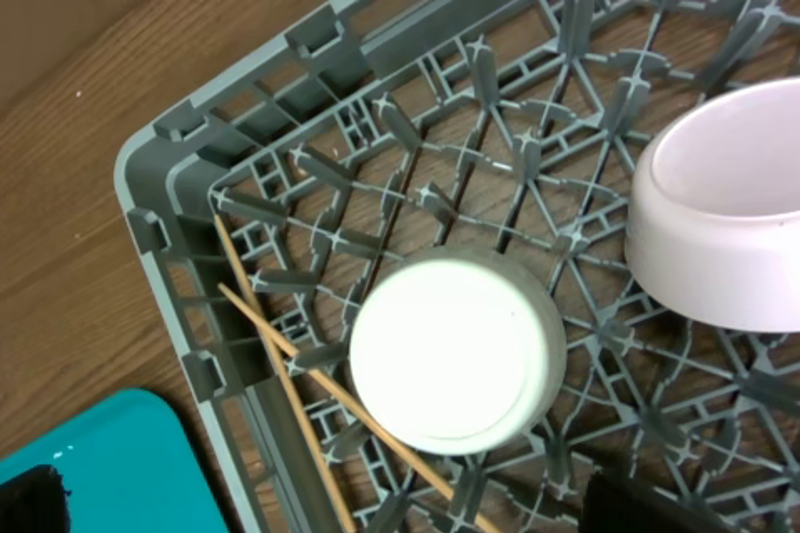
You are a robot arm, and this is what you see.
Sweeping sideways from the photo's centre, which direction gets you to the white bowl at (745, 211) before you hit the edge, left or right? -> right
Pushing the white bowl at (745, 211) rightward: does that bring it nearer the image centre? -> no
